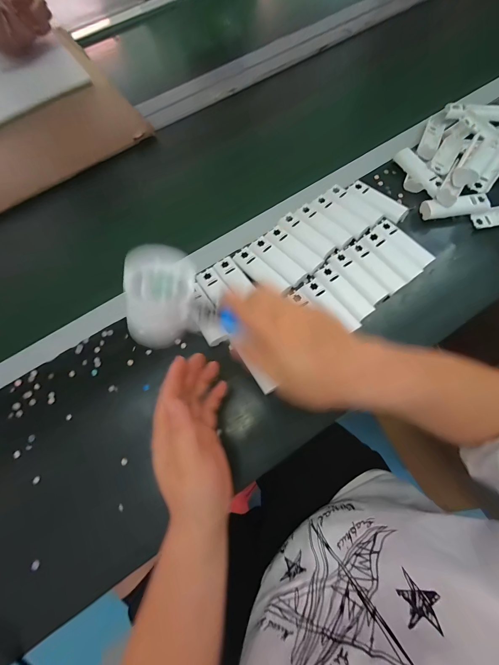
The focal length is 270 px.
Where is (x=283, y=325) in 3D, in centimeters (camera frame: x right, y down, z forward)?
(2.7, -0.5, 21.2)

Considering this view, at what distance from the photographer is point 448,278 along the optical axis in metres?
0.437

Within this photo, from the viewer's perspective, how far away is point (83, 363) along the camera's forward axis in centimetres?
40.0

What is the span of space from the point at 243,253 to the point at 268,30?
1665 mm

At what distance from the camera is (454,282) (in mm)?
444

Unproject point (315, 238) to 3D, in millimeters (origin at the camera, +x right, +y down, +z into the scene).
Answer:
(108, -154, 442)

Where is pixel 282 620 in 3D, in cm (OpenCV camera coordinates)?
(3.4, 29.3, 27.5)

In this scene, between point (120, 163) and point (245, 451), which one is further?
point (120, 163)

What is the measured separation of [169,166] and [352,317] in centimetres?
60.7

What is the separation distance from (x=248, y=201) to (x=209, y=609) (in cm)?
78.6

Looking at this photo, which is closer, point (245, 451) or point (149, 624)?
point (149, 624)

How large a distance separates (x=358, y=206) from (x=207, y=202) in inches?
17.22

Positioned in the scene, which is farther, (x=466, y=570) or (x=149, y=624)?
(x=149, y=624)

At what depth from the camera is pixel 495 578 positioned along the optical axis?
0.670 feet

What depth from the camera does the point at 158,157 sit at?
2.192 ft

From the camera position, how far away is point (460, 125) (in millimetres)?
511

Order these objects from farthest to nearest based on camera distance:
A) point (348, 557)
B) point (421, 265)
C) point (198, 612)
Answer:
point (421, 265) → point (348, 557) → point (198, 612)

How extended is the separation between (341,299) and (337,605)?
353 mm

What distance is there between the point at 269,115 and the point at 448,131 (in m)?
0.369

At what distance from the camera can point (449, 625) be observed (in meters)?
0.200

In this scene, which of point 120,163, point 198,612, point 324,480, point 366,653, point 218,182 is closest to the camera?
point 366,653

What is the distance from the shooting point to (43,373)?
0.399 metres

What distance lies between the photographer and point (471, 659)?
174 mm
